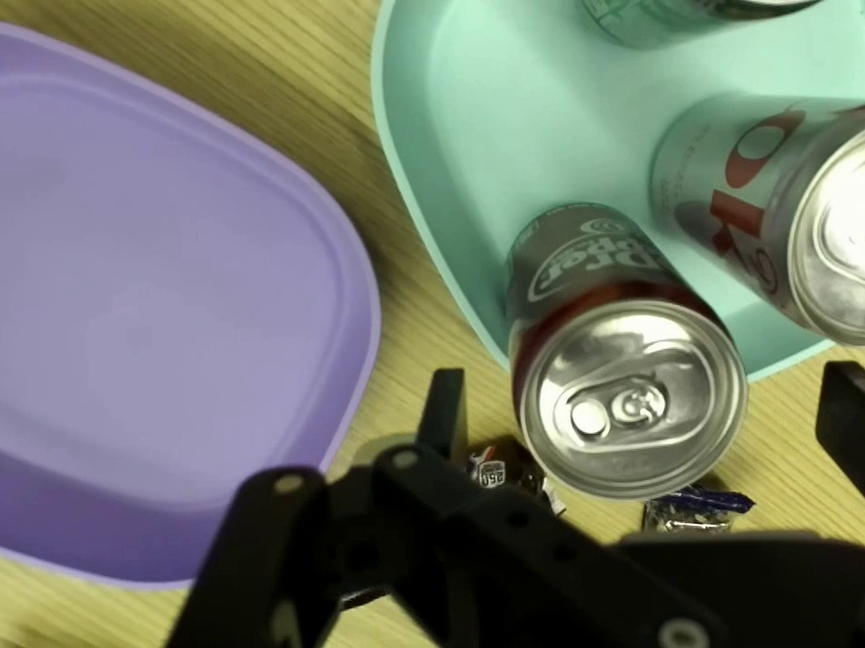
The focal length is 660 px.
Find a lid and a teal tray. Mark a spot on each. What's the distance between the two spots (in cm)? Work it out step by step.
Lid: pixel (632, 412), depth ~ 15.3 cm
Teal tray: pixel (527, 111), depth ~ 23.2 cm
Gap across the image ~ 9.8 cm
Depth gap = 23.2 - 15.3 = 7.9 cm
Distance = sqrt(gap across the image**2 + depth gap**2) = sqrt(9.8**2 + 7.9**2) = 12.6 cm
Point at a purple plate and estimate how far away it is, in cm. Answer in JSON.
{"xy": [159, 313], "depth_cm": 24.7}
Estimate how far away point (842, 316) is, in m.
0.15
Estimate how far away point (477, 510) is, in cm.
9.5
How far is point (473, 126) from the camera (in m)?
0.23
